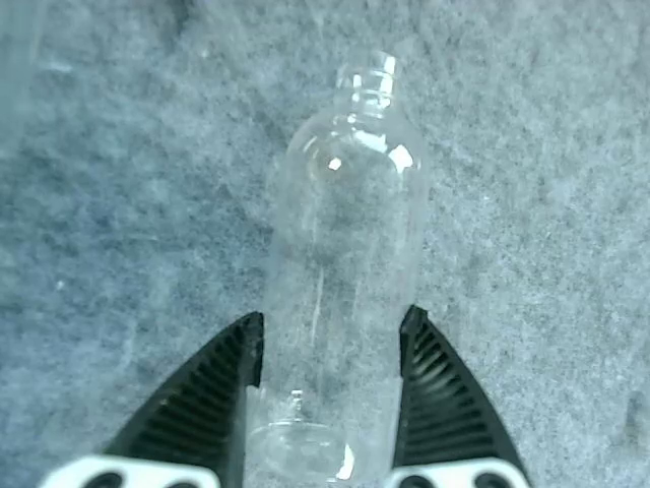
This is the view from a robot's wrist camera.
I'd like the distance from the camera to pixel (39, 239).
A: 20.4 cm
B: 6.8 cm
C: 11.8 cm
C

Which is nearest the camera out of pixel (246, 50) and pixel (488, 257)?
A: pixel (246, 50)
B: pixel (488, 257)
A

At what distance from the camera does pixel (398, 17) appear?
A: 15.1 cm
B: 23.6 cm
A

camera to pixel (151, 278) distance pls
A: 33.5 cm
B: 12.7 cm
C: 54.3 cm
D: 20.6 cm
B

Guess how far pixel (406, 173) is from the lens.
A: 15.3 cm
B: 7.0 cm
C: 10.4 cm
A

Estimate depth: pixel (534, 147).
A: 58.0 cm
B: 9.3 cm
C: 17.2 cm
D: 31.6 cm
C

